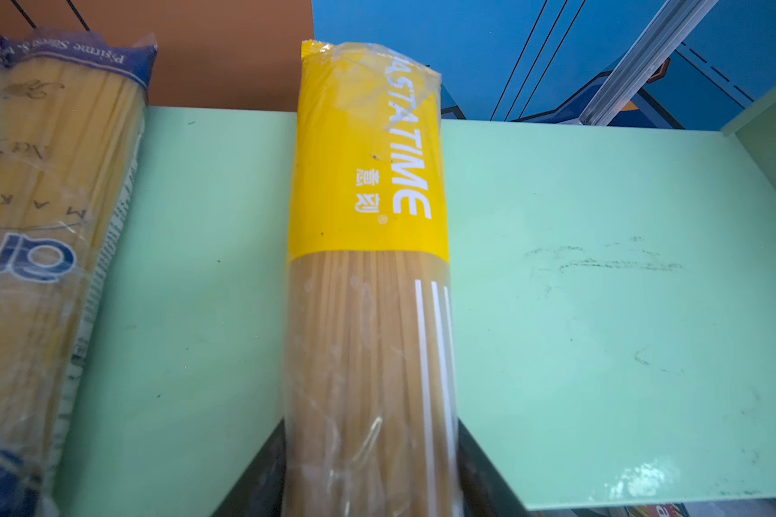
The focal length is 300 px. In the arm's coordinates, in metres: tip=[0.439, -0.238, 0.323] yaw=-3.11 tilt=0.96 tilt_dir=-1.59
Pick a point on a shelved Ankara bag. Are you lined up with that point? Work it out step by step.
Shelved Ankara bag: pixel (35, 208)
Going straight down, the gripper lands at: (367, 435)
Gap right in the image ≈ -0.131 m
Gap up in the image ≈ 0.074 m
Image right, in the arm's axes = (cos(yaw), sin(yaw)) = (cos(-3.11), sin(-3.11)) = (-1.000, -0.032)
Image up, in the arm's axes = (-sin(yaw), cos(yaw)) = (0.032, -1.000)
Move = gap right × image right + gap up × image up = -0.131 × (-1.000, -0.032) + 0.074 × (0.032, -1.000) = (0.133, -0.070) m
Goal = tip + move = (0.439, -0.238) + (0.133, -0.070) = (0.572, -0.308) m
Distance to move = √(0.133² + (-0.070)²) = 0.150 m
Lined up (within 0.02 m)? 0.150 ≥ 0.02, so no
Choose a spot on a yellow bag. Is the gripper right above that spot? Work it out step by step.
Yellow bag: pixel (369, 185)
Going straight down, the gripper lands at: (367, 435)
Gap right in the image ≈ 0.000 m
Gap up in the image ≈ 0.086 m
Image right, in the arm's axes = (cos(yaw), sin(yaw)) = (cos(-3.11), sin(-3.11)) = (-1.000, -0.032)
Image up, in the arm's axes = (-sin(yaw), cos(yaw)) = (0.032, -1.000)
Move = gap right × image right + gap up × image up = 0.000 × (-1.000, -0.032) + 0.086 × (0.032, -1.000) = (0.003, -0.086) m
Goal = tip + move = (0.439, -0.238) + (0.003, -0.086) = (0.442, -0.324) m
Distance to move = √(0.003² + (-0.086)²) = 0.086 m
Lined up (within 0.02 m)? 0.086 ≥ 0.02, so no
